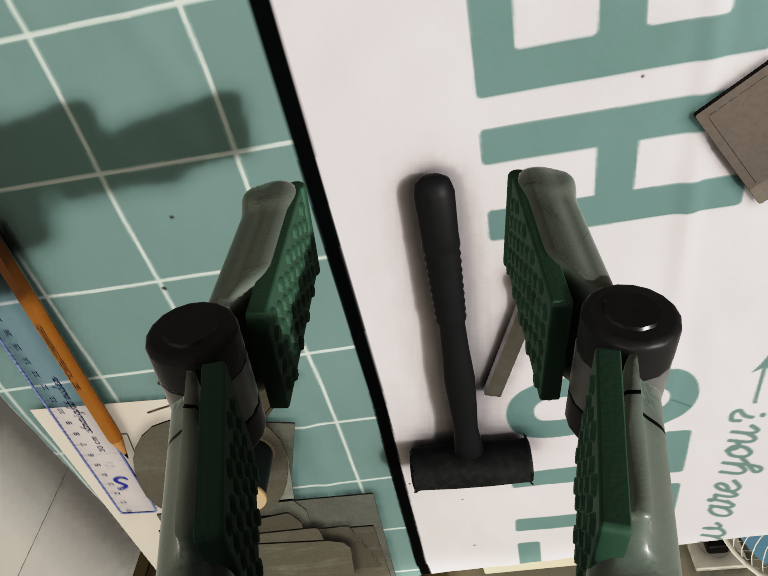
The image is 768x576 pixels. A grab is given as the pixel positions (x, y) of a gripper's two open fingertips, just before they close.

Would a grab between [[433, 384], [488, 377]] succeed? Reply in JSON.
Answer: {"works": true}

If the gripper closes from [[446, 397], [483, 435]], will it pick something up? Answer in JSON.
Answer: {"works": false, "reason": "too_narrow"}

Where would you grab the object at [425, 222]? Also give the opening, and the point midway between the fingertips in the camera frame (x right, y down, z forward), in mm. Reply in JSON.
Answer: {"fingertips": [[417, 343], [492, 335]], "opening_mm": 37, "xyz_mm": [34, 25, 318]}

